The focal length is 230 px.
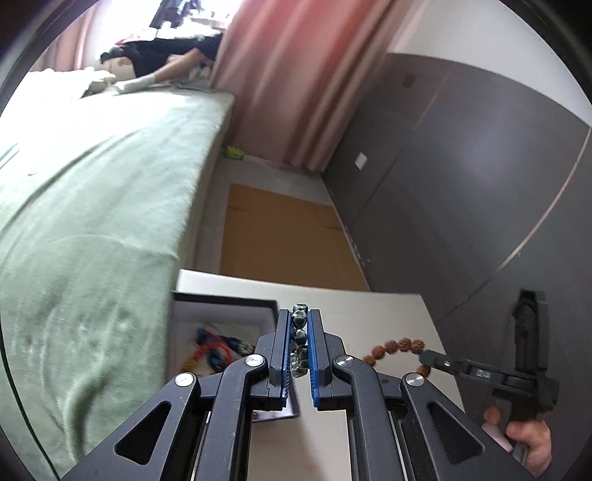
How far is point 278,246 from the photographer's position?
1026mm

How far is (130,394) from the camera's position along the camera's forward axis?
142 millimetres

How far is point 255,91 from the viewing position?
3.770 feet

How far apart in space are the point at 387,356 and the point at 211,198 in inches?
41.58

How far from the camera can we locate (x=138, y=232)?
0.267m

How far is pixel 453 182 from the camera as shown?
0.683 m

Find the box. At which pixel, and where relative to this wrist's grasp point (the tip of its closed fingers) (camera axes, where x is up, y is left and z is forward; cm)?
(222, 301), offset (-0.7, 7.1, 7.4)

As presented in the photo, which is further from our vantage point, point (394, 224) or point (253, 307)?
point (394, 224)

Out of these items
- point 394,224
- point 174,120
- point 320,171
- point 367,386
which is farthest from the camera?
point 320,171

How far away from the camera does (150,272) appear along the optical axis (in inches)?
9.48

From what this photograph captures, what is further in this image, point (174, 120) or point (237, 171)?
point (237, 171)

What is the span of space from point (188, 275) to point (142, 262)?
0.067 m

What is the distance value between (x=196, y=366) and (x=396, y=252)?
93.3 centimetres

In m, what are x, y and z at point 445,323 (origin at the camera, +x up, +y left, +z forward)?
(-0.232, -0.516, 0.651)

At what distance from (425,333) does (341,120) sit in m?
1.474

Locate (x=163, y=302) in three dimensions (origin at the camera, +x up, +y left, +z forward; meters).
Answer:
(-0.053, 0.156, 0.228)

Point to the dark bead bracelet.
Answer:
(299, 342)

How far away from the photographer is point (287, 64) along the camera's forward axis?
1.013 m

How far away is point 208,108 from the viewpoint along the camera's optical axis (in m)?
0.781
